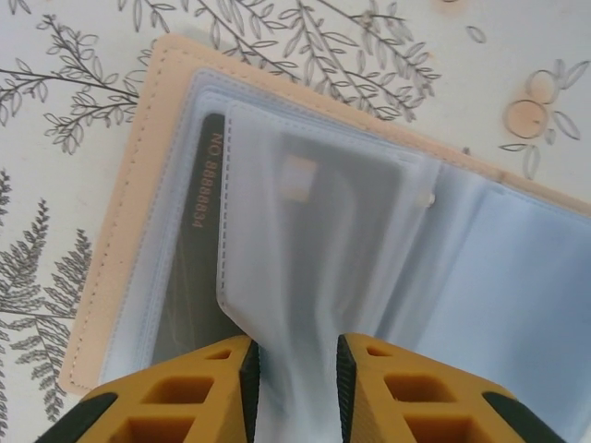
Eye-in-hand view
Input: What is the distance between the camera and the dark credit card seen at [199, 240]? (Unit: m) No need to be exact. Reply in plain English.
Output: Close to 0.10 metres.
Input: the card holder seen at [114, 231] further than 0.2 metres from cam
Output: No
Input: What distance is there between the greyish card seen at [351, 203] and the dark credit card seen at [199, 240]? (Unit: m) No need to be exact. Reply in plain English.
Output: The distance is about 0.04 metres.
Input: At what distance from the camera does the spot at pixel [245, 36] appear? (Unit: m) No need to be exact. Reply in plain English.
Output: That's 0.10 metres.
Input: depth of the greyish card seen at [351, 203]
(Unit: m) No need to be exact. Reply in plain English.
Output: About 0.10 metres.
